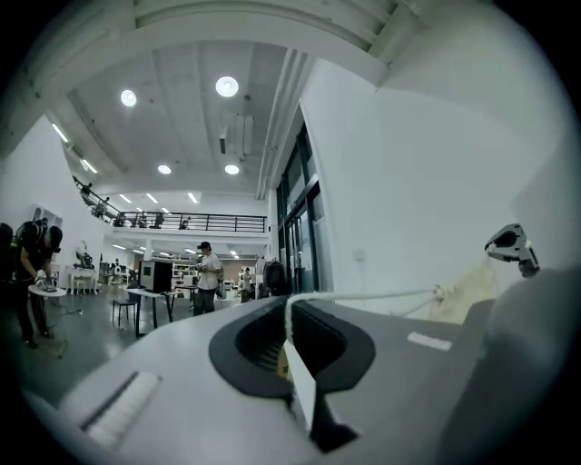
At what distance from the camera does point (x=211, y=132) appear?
About 4.12 m
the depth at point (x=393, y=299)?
About 0.70 m
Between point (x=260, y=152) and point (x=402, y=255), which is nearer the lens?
Point (x=402, y=255)
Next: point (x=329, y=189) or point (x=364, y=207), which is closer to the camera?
Point (x=364, y=207)
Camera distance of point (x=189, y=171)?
About 5.46 m
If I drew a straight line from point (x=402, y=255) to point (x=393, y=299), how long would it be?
About 0.29 m
